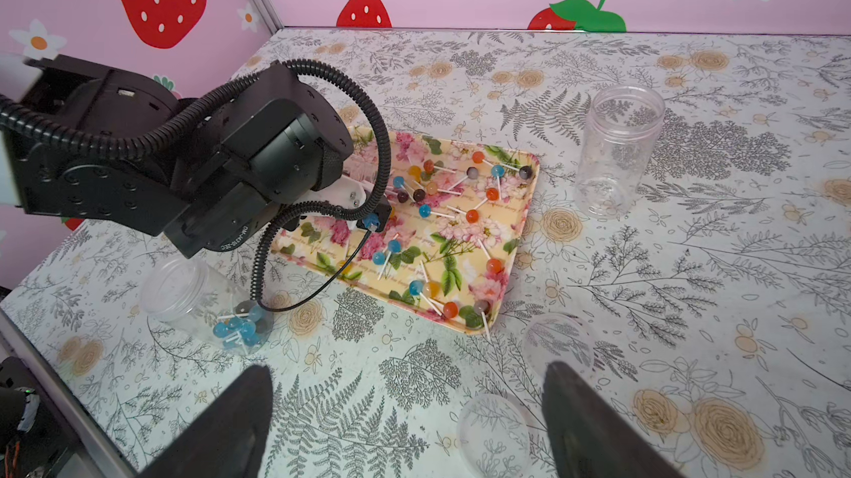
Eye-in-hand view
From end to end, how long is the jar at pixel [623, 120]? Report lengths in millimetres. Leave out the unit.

119

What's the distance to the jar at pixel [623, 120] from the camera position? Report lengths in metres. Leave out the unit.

0.292

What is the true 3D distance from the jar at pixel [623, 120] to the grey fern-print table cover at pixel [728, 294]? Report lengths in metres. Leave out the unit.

0.161

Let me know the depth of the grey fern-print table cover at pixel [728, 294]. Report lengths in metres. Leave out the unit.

0.283

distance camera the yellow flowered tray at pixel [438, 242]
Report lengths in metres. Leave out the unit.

0.378

